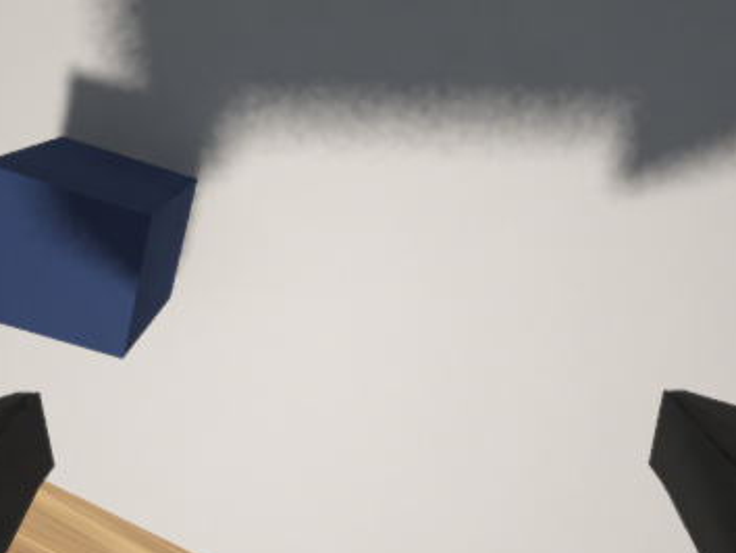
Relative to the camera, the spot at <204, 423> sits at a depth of 202 mm.
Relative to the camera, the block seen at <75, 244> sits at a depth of 138 mm.
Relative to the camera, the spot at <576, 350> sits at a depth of 191 mm.
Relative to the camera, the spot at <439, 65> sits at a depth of 161 mm.
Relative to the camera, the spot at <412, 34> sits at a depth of 158 mm.
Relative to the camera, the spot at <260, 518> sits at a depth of 216 mm.
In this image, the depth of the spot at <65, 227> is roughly 137 mm.
